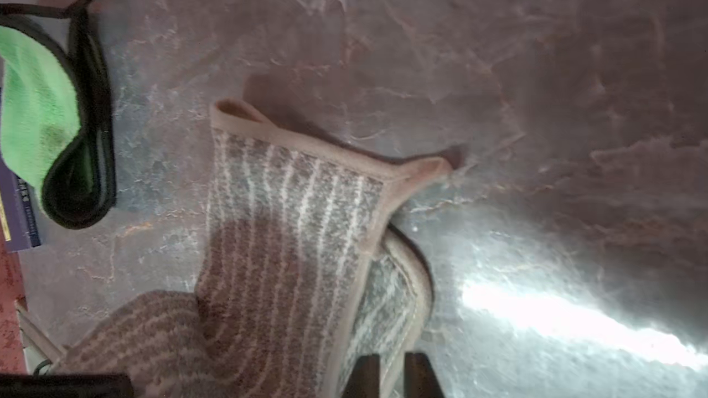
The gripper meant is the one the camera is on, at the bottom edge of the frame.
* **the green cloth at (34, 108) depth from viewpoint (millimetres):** 324
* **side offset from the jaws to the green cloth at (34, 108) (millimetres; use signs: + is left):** 309
